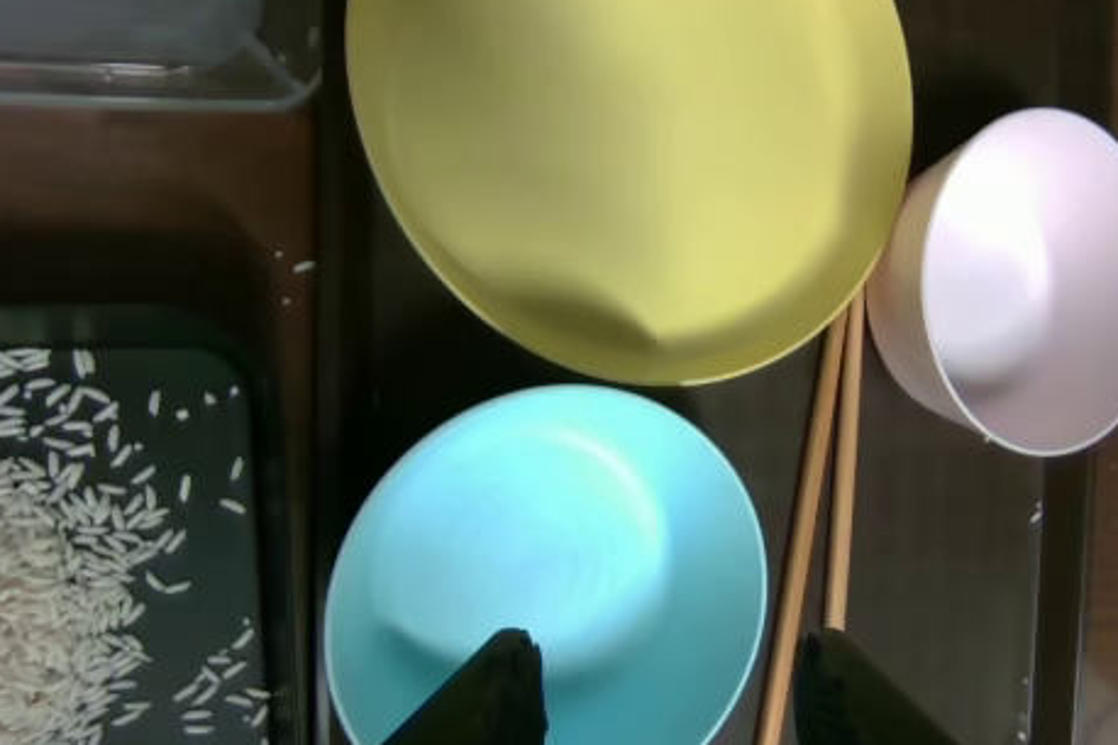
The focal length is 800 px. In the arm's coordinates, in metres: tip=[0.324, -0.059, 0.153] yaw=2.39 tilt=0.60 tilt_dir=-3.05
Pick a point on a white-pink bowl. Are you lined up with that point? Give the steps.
White-pink bowl: pixel (1024, 282)
Going straight down, the gripper lands at: (447, 492)
Error right in the picture ≈ 0.227 m
Error up in the picture ≈ 0.074 m
Picture right, in the arm's axes = (cos(yaw), sin(yaw)) = (cos(2.39), sin(2.39)) = (-0.731, 0.683)
Picture up, in the arm's axes = (-sin(yaw), cos(yaw)) = (-0.683, -0.731)
Move = error right × picture right + error up × picture up = 0.227 × (-0.731, 0.683) + 0.074 × (-0.683, -0.731) = (-0.216, 0.101) m
Goal = tip + move = (0.324, -0.059) + (-0.216, 0.101) = (0.108, 0.042) m
Length of the move = √((-0.216)² + 0.101²) = 0.238 m
Lined up (within 0.02 m)? 0.238 ≥ 0.02, so no
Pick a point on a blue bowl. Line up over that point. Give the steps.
Blue bowl: pixel (555, 523)
Going straight down, the gripper lands at: (447, 492)
Error right in the picture ≈ 0.033 m
Error up in the picture ≈ -0.012 m
Picture right, in the arm's axes = (cos(yaw), sin(yaw)) = (cos(2.39), sin(2.39)) = (-0.731, 0.683)
Picture up, in the arm's axes = (-sin(yaw), cos(yaw)) = (-0.683, -0.731)
Move = error right × picture right + error up × picture up = 0.033 × (-0.731, 0.683) + (-0.012) × (-0.683, -0.731) = (-0.016, 0.031) m
Goal = tip + move = (0.324, -0.059) + (-0.016, 0.031) = (0.308, -0.028) m
Length of the move = √((-0.016)² + 0.031²) = 0.035 m
Lined up before the move (within 0.02 m)? 0.035 ≥ 0.02, so no
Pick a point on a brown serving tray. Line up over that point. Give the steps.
Brown serving tray: pixel (967, 572)
Going straight down, the gripper lands at: (447, 492)
Error right in the picture ≈ 0.209 m
Error up in the picture ≈ -0.045 m
Picture right, in the arm's axes = (cos(yaw), sin(yaw)) = (cos(2.39), sin(2.39)) = (-0.731, 0.683)
Picture up, in the arm's axes = (-sin(yaw), cos(yaw)) = (-0.683, -0.731)
Move = error right × picture right + error up × picture up = 0.209 × (-0.731, 0.683) + (-0.045) × (-0.683, -0.731) = (-0.122, 0.176) m
Goal = tip + move = (0.324, -0.059) + (-0.122, 0.176) = (0.202, 0.117) m
Length of the move = √((-0.122)² + 0.176²) = 0.214 m
Lined up before the move (within 0.02 m)? 0.214 ≥ 0.02, so no
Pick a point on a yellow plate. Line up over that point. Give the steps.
Yellow plate: pixel (633, 106)
Going straight down, the gripper lands at: (447, 492)
Error right in the picture ≈ 0.059 m
Error up in the picture ≈ 0.122 m
Picture right, in the arm's axes = (cos(yaw), sin(yaw)) = (cos(2.39), sin(2.39)) = (-0.731, 0.683)
Picture up, in the arm's axes = (-sin(yaw), cos(yaw)) = (-0.683, -0.731)
Move = error right × picture right + error up × picture up = 0.059 × (-0.731, 0.683) + 0.122 × (-0.683, -0.731) = (-0.126, -0.049) m
Goal = tip + move = (0.324, -0.059) + (-0.126, -0.049) = (0.198, -0.108) m
Length of the move = √((-0.126)² + (-0.049)²) = 0.135 m
Lined up before the move (within 0.02 m)? 0.135 ≥ 0.02, so no
